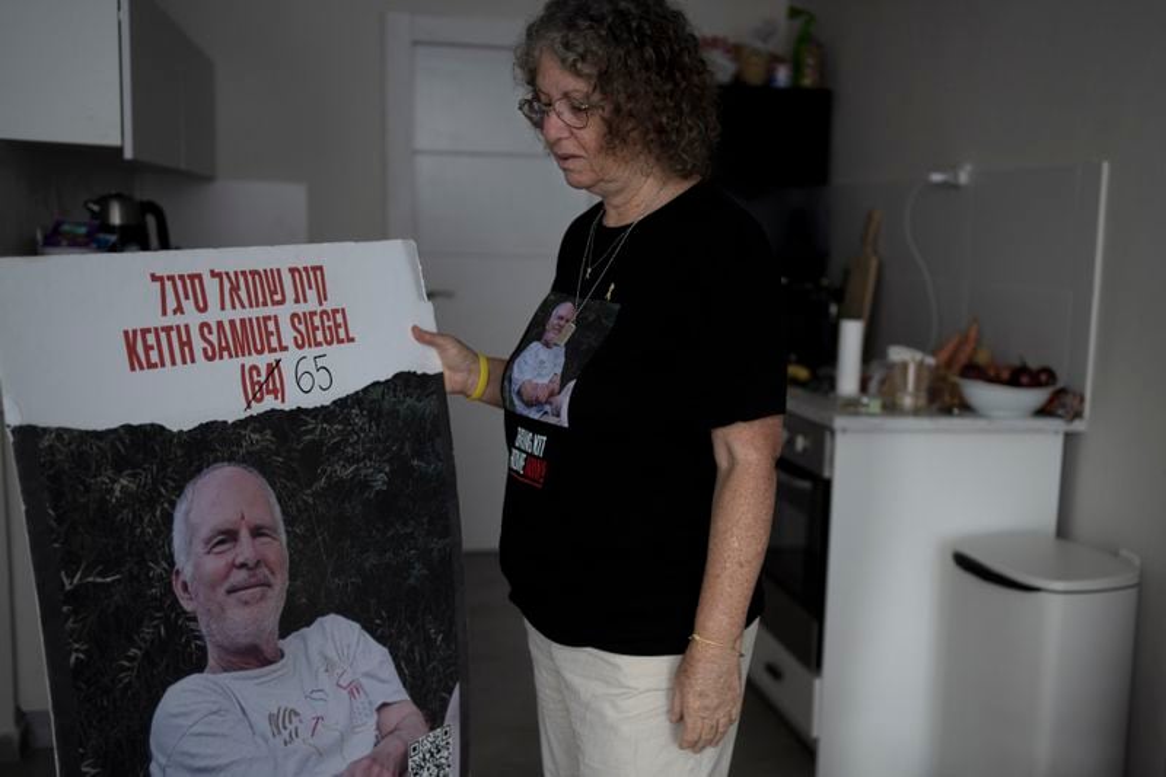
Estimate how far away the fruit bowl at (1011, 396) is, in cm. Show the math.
Edges: (957, 381), (1055, 390)
Real size ≈ 21.7 cm
Size in the image = √((1055 - 957)² + (390 - 381)²) = 98 px
Focal length ≈ 1070 px
Depth = focal length · real size / size in the image = 1070 · 21.7 / 98 = 236.9 cm
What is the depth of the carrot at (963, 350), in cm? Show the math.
Edges: (977, 319), (952, 374)
Real size ≈ 14.6 cm
Size in the image = √((977 - 952)² + (374 - 319)²) = 60 px
Depth = focal length · real size / size in the image = 1070 · 14.6 / 60 = 260.4 cm
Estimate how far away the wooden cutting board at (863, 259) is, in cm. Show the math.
Edges: (874, 210), (853, 319)
Real size ≈ 33.7 cm
Size in the image = √((874 - 853)² + (319 - 210)²) = 111 px
Depth = focal length · real size / size in the image = 1070 · 33.7 / 111 = 324.9 cm
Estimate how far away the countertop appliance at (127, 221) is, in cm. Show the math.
Edges: (89, 218), (167, 218)
Real size ≈ 20.3 cm
Size in the image = 167 - 89 = 78 px
Depth = focal length · real size / size in the image = 1070 · 20.3 / 78 = 278.5 cm
